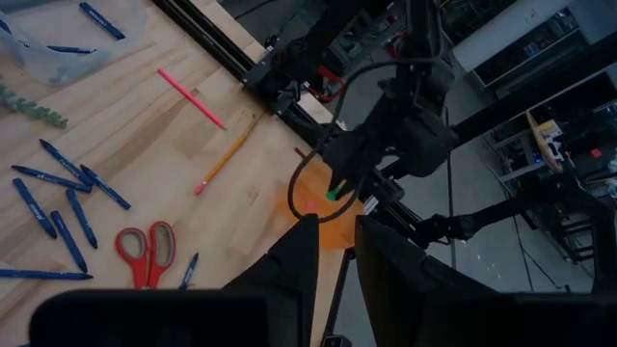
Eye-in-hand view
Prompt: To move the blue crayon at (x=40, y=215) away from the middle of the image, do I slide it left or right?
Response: Left

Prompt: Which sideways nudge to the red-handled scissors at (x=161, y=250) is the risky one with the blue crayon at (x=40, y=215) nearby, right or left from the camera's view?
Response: Left

